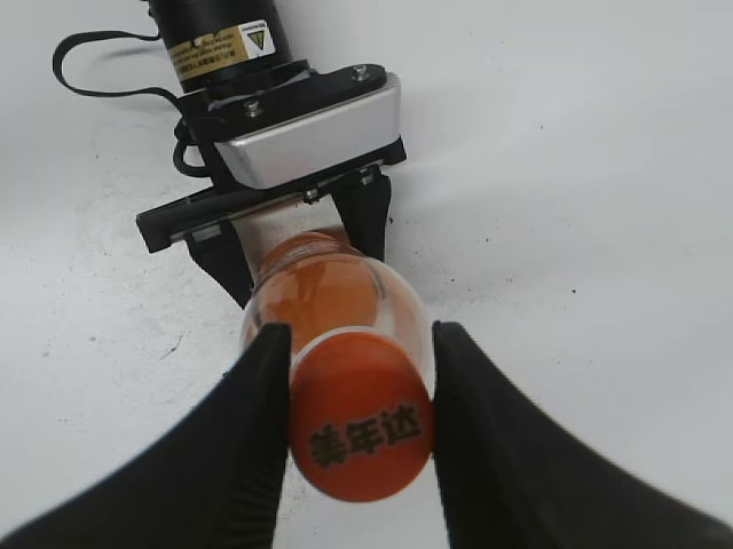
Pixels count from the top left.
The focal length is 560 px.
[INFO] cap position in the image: (361,418)
